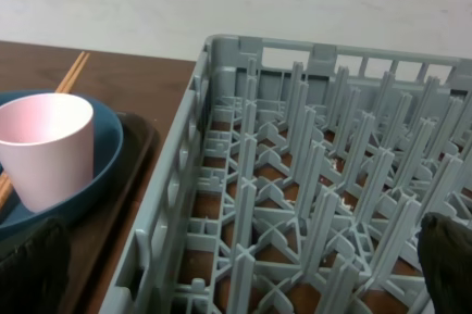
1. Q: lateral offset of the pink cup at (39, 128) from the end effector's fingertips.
Left 17.2 centimetres.
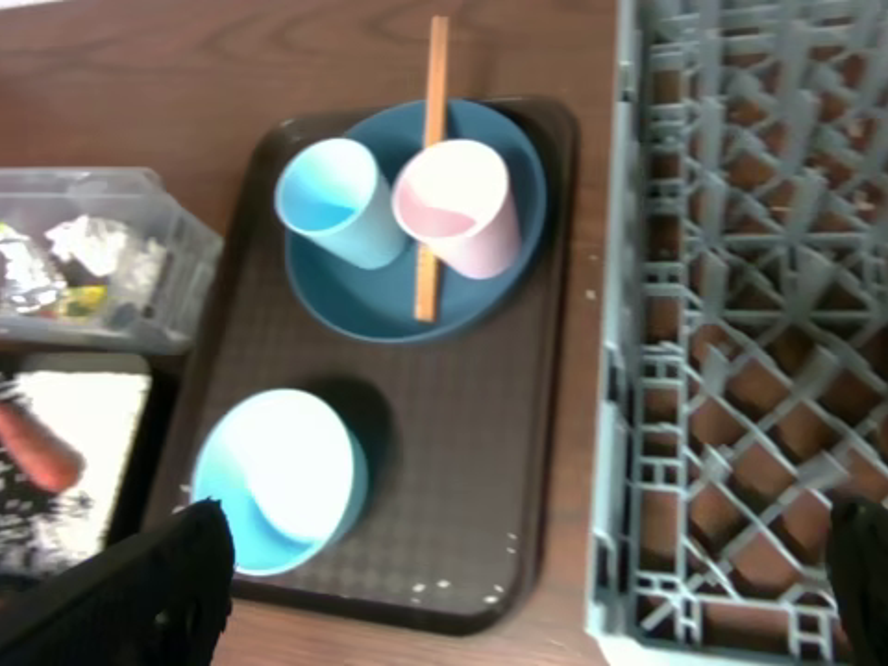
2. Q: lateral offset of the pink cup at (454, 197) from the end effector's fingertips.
Left 4.7 centimetres.
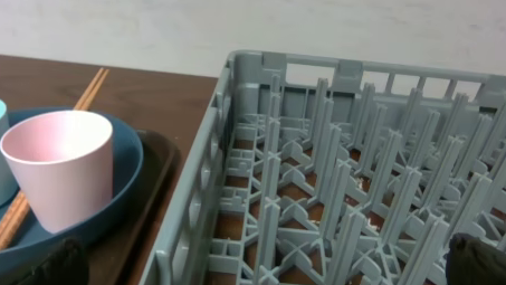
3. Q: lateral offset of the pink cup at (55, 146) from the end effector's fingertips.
Left 17.4 centimetres.
